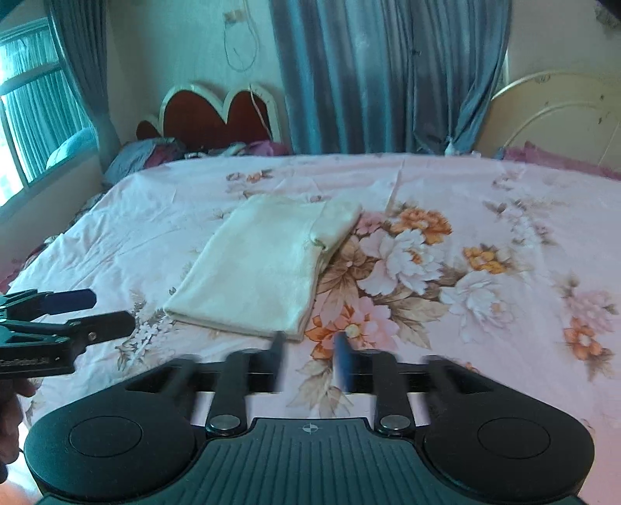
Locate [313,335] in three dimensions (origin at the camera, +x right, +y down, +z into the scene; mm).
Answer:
(3, 63, 267)

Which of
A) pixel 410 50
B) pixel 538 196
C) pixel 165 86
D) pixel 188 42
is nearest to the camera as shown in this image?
pixel 538 196

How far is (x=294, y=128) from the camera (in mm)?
1697

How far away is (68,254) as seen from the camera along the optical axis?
1.647 feet

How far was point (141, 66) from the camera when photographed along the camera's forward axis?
1.69m

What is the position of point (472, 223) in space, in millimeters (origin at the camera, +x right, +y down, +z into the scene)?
(235, -65, 372)

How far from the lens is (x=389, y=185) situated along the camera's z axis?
0.50 metres

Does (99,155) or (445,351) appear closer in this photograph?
(445,351)

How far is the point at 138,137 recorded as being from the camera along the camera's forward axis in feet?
6.83

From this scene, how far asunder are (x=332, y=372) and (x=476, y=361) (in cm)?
12.8

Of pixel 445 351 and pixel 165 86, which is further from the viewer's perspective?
pixel 165 86

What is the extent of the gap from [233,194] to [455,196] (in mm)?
428

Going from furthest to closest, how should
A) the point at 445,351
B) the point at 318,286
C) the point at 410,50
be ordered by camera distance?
the point at 410,50 → the point at 318,286 → the point at 445,351

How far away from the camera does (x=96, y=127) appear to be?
5.578 feet

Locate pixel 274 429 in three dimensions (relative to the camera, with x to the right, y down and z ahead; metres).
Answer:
(-0.008, 0.036, 0.057)

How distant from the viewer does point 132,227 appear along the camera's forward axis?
1.757ft

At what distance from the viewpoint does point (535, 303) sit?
24.4 cm

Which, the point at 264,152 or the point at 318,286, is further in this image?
the point at 264,152

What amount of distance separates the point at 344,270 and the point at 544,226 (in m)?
0.34

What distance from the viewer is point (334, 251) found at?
1.126 feet

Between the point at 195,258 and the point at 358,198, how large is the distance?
28.1cm

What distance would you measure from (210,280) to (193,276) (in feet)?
0.10

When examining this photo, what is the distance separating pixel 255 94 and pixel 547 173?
5.692 ft
